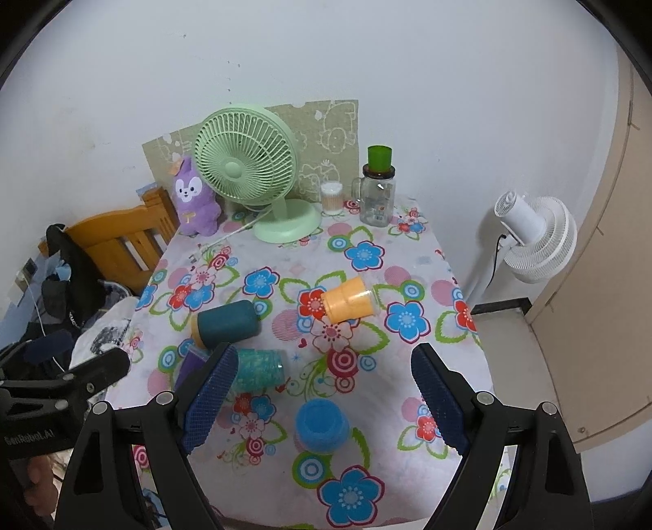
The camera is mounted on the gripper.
[request] quick one: does the orange cup @ column 349, row 305 move right or left to get to the green fan?
[reply] left
[request] What camera-frame translation would place the orange cup @ column 349, row 305 exactly where the blue cup @ column 321, row 425 is (left/right, up/down, forward/back)? (Unit: metres) Roughly is fine. Count left and down and forward as positive.
[reply] 0.04, 0.12, -0.14
[request] Seen from the camera, does the green fan appear farther or closer than the blue cup @ column 321, row 425?
[reply] farther
[request] Is the orange cup @ column 349, row 305 more than 0.1 metres in width?
[reply] No.
[request] Which way in the image, up or down, should the robot move the blue cup @ column 321, row 425 to put it at the green fan?
[reply] up
